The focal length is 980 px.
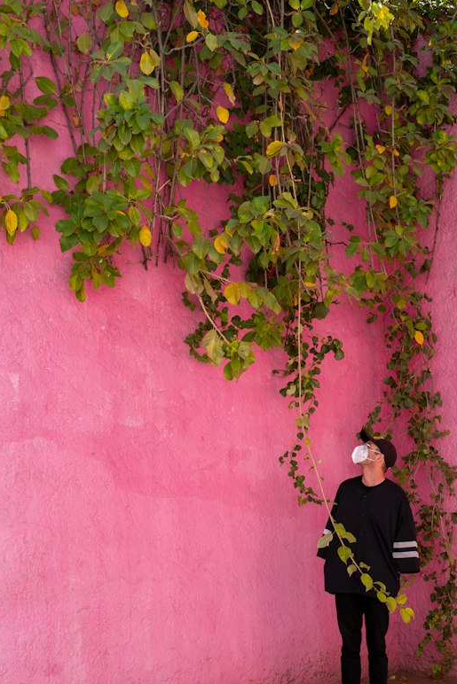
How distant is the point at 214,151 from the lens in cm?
446

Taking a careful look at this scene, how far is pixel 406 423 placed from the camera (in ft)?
20.4

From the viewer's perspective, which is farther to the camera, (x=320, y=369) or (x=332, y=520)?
(x=320, y=369)

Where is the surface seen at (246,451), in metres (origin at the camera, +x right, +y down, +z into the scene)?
(0.10, 0.60, 5.38)

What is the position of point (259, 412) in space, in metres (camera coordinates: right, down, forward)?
(0.17, 0.40, 5.48)

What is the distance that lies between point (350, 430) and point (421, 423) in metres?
0.44

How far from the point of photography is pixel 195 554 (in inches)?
200

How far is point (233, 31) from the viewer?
5.26 metres

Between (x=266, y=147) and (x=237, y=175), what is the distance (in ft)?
1.96

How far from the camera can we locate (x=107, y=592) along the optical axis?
184 inches

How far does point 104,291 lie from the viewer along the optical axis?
486 centimetres

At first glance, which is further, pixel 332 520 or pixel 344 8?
pixel 344 8

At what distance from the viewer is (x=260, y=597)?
534cm

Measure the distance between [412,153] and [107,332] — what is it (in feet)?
8.34

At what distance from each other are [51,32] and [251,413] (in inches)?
84.8

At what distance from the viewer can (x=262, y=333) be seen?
5.05m

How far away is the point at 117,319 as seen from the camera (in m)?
4.89

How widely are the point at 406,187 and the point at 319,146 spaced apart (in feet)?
2.35

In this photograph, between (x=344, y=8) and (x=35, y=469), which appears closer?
(x=35, y=469)

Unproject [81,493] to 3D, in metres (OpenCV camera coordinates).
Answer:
(-0.69, 0.72, 4.64)

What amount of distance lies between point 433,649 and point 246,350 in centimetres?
260
